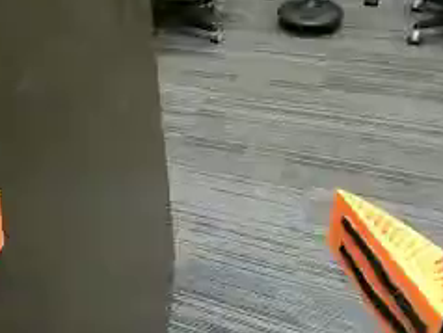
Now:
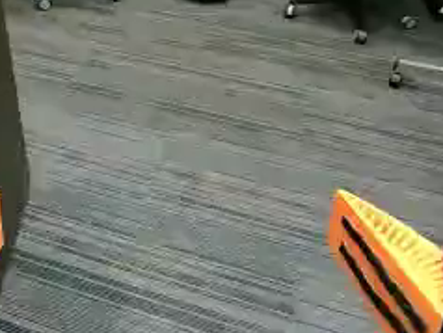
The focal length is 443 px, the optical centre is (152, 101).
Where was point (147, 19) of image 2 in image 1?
[254, 59]
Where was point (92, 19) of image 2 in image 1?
[194, 64]
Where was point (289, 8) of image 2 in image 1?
[414, 33]
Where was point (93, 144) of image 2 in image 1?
[225, 208]
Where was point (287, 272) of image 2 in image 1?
out of view
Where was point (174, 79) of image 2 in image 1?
[299, 125]
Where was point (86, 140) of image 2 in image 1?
[216, 203]
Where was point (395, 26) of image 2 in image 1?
out of view
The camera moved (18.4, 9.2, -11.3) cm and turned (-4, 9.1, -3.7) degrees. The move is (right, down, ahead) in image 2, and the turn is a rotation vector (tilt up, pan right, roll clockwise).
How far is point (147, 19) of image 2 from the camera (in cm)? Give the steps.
In image 1: (254, 59)
Lens distortion: small
With the camera's turn undone = (254, 59) rotated by (4, -9.1, 3.7) degrees = (186, 33)
Disparity in x = 186 - 147 = 39 px
Pixels from centre = 186 - 152 = 34 px
Depth = (focal length · move right - pixels from centre · move ahead) / disparity = (443 · 18.4 - 34 · (-11.3)) / 39 = (8151.2 - (-384.2)) / 39 = 8535.4 / 39 = 218.9 cm
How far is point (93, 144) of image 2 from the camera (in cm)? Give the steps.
In image 1: (225, 208)
Lens distortion: small
With the camera's turn undone = (225, 208) rotated by (4, -9.1, 3.7) degrees = (148, 177)
Disparity in x = 148 - 93 = 55 px
Pixels from centre = 148 - 152 = -4 px
Depth = (focal length · move right - pixels from centre · move ahead) / disparity = (443 · 18.4 - (-4) · (-11.3)) / 55 = (8151.2 - 45.2) / 55 = 8106 / 55 = 147.4 cm
